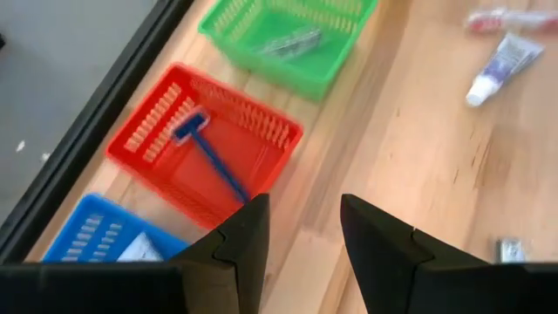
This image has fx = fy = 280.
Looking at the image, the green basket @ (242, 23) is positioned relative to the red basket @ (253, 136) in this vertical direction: up.
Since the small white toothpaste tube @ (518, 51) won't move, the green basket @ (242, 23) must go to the right in the image to meet it.
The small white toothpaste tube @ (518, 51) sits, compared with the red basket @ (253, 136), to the right in the photo.
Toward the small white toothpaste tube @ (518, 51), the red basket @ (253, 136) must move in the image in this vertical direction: up.
